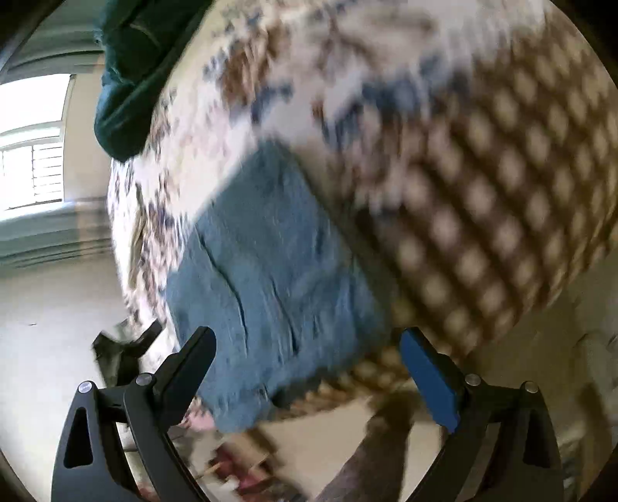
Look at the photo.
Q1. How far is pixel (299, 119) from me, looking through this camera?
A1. 15.5cm or so.

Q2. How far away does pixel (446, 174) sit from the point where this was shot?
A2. The depth is 10.4cm.

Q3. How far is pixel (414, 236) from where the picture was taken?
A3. I'd say 12.2cm.

